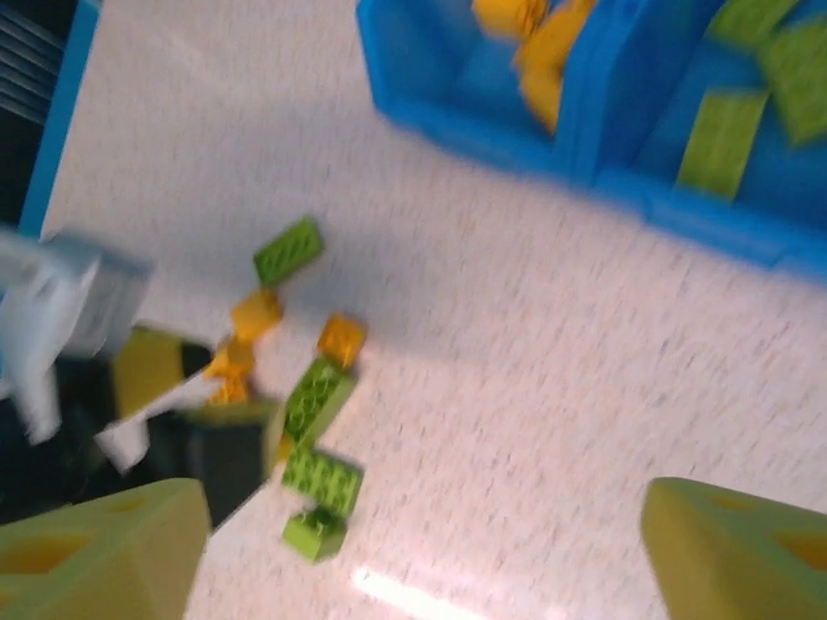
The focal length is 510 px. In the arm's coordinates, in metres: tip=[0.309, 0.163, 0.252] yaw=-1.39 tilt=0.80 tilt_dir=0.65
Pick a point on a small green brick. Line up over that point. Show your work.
Small green brick: pixel (317, 474)
Going straight down, the gripper lands at: (591, 454)
Gap right in the picture ≈ -0.196 m
Gap up in the picture ≈ -0.015 m
Picture right, in the arm's axes = (cos(yaw), sin(yaw)) = (cos(-1.39), sin(-1.39)) = (0.180, -0.984)
Picture up, in the arm's axes = (-sin(yaw), cos(yaw)) = (0.984, 0.180)
Move = gap right × picture right + gap up × picture up = -0.196 × (0.180, -0.984) + (-0.015) × (0.984, 0.180) = (-0.050, 0.190) m
Target = tip + move = (0.309, 0.163) + (-0.050, 0.190) = (0.259, 0.353) m
Distance to move = √((-0.050)² + 0.190²) = 0.196 m
Lined up already (within 0.02 m)? 0.196 ≥ 0.02, so no
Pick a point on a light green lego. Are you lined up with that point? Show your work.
Light green lego: pixel (314, 532)
Going straight down, the gripper lands at: (591, 454)
Gap right in the picture ≈ -0.182 m
Gap up in the picture ≈ -0.052 m
Picture right, in the arm's axes = (cos(yaw), sin(yaw)) = (cos(-1.39), sin(-1.39)) = (0.180, -0.984)
Picture up, in the arm's axes = (-sin(yaw), cos(yaw)) = (0.984, 0.180)
Move = gap right × picture right + gap up × picture up = -0.182 × (0.180, -0.984) + (-0.052) × (0.984, 0.180) = (-0.084, 0.170) m
Target = tip + move = (0.309, 0.163) + (-0.084, 0.170) = (0.225, 0.333) m
Distance to move = √((-0.084)² + 0.170²) = 0.190 m
Lined up (within 0.02 m)? 0.190 ≥ 0.02, so no
